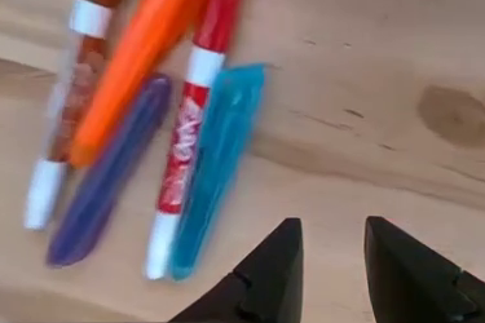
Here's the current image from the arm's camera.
Prompt: Give the along-axis distance from the fingertip plane to the red-and-white marker.
Response: Something like 1.7 inches.

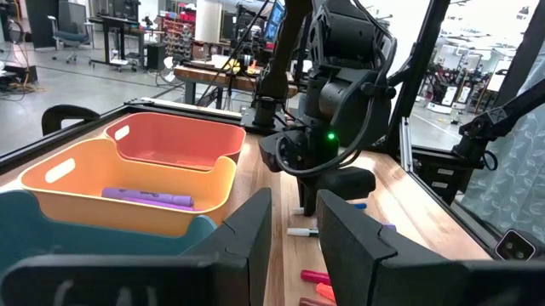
Prompt: Give the along-axis distance from the fingertip plane to the purple marker at <133, 194>.
Response: Something like 8.8 inches.

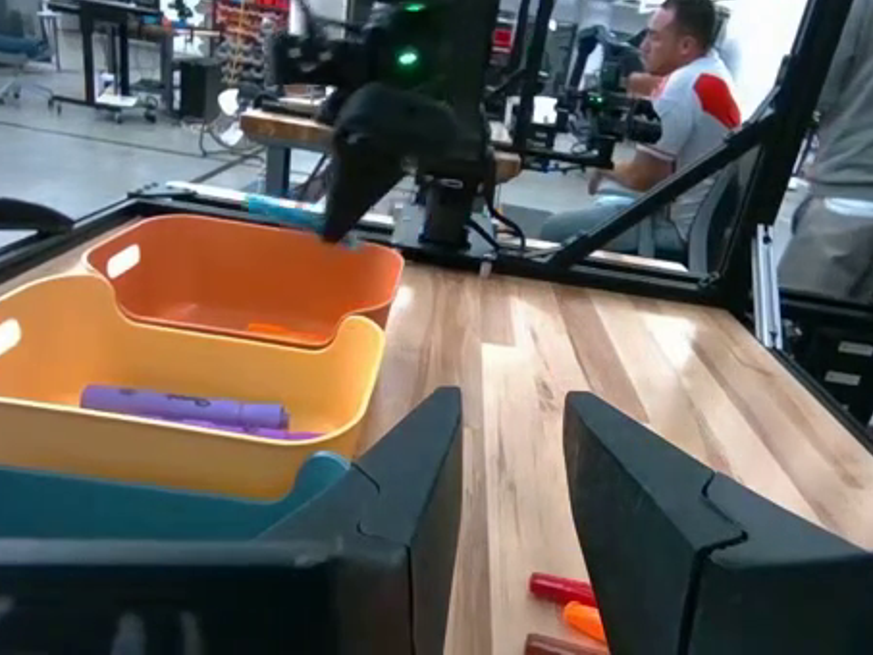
Prompt: Give the along-axis distance from the fingertip plane to the purple marker at <236, 415>.
Response: Something like 8.9 inches.

